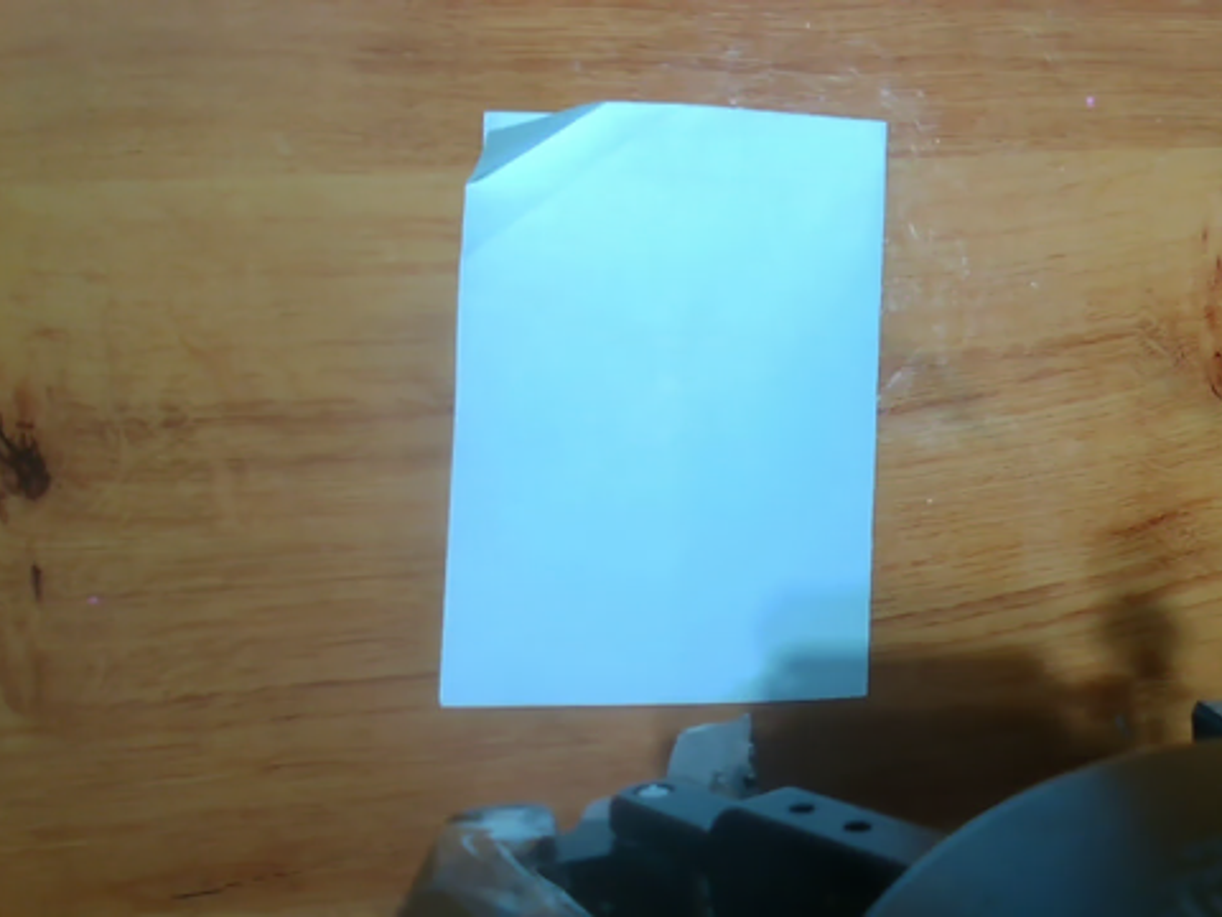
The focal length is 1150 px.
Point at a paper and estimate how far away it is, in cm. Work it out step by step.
Location: (673, 250)
Edges: (653, 701), (674, 105)
Apparent size = sqrt((674 - 653)^2 + (701 - 105)^2) = 596 px
Actual size ≈ 21.8 cm
Distance from the camera = focal length * actual size / apparent size = 1150 * 21.8 / 596 = 42.1 cm
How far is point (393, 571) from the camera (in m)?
0.426
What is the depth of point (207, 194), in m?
0.424
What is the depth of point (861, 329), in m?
0.423
